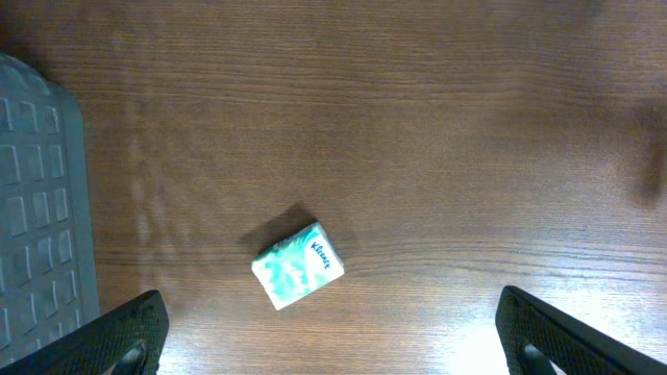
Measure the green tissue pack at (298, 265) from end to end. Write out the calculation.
True size ≈ 7.3 cm
Opposite edges: (263, 285), (331, 247)
Size in the image = √((331 − 263)² + (285 − 247)²) = 78 px
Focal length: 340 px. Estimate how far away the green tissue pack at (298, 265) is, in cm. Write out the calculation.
Distance from the camera = focal length × true size ÷ size in the image = 340 × 7.3 ÷ 78 = 31.8 cm
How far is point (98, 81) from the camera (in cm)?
32.2
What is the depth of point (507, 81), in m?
0.317
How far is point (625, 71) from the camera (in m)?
0.314
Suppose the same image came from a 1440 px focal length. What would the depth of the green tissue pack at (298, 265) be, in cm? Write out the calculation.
Distance from the camera = focal length × true size ÷ size in the image = 1440 × 7.3 ÷ 78 = 134.8 cm
